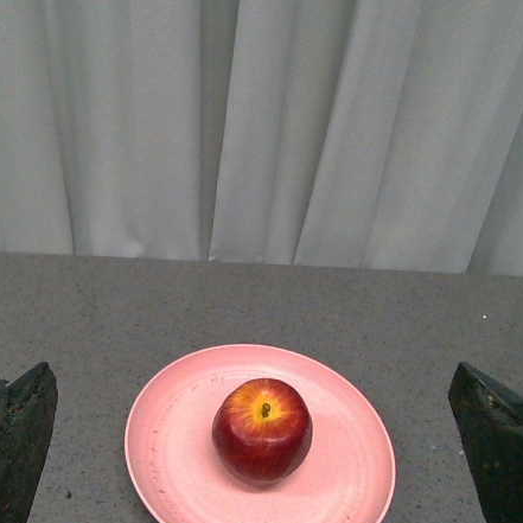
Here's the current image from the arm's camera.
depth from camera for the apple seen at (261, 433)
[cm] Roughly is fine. Approximately 35 centimeters.
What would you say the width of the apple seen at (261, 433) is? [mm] Maybe 77 millimeters.
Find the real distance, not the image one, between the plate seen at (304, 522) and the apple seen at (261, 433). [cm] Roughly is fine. I get 8 centimeters.
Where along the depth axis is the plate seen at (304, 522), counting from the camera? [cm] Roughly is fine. The camera is 37 centimeters from the plate seen at (304, 522).
